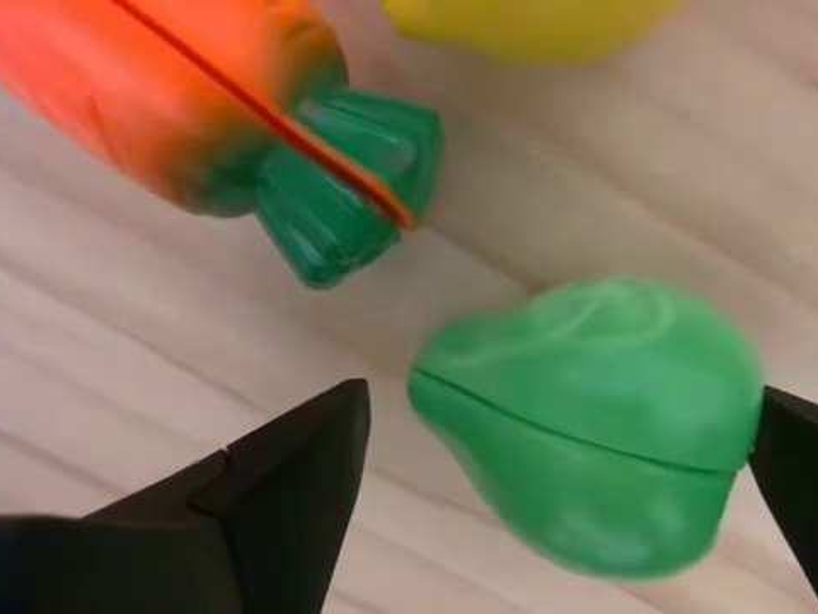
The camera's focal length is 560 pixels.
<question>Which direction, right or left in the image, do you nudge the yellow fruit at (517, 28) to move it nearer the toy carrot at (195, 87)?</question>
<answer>Left.</answer>
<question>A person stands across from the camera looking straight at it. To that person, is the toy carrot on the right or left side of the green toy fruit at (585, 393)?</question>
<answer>Right.</answer>
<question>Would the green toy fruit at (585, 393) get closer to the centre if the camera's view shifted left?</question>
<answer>No.</answer>
